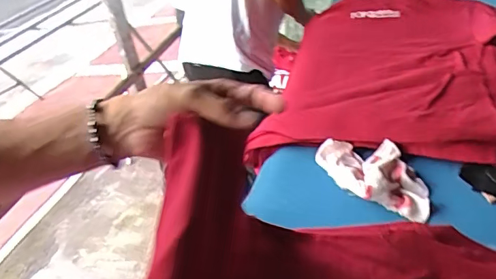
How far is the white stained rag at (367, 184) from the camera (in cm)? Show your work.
Edge pixels: (315, 153), (431, 207)
Actual size ≈ 21.0 cm
Apparent size = √((431 − 315)² + (207 − 153)²) = 128 px
Focal length ≈ 450 px
Distance = focal length × actual size ÷ apparent size = 450 × 21.0 ÷ 128 = 73.8 cm
